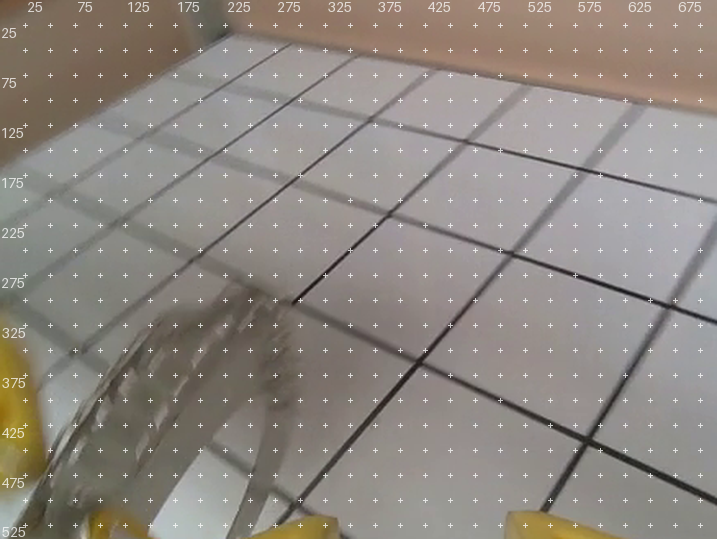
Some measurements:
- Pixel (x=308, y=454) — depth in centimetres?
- 32.5 centimetres
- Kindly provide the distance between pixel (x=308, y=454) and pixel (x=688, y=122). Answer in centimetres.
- 36.8 centimetres
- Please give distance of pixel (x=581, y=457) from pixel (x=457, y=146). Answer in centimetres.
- 28.8 centimetres
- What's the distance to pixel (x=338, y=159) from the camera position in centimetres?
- 53.2 centimetres
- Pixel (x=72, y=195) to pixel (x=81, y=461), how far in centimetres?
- 46.9 centimetres
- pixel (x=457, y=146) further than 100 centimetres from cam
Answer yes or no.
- no
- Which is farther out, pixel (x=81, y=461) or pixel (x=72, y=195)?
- pixel (x=72, y=195)
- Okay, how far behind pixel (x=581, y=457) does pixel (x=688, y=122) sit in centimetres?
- 18.1 centimetres
